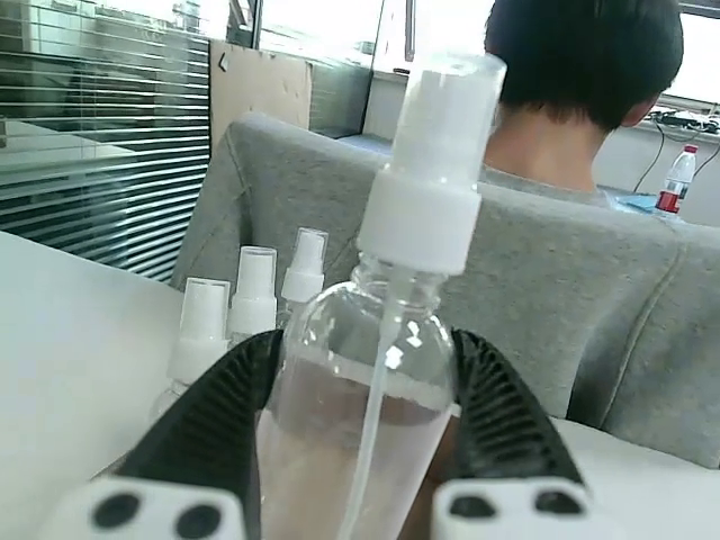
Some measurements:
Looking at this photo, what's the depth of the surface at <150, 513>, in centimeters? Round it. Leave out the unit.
7
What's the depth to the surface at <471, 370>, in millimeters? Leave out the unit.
115
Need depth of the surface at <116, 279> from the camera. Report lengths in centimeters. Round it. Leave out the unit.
56
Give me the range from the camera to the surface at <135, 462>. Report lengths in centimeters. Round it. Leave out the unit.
8
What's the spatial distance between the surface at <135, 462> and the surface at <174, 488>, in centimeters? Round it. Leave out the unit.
1
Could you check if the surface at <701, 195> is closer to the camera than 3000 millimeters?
yes
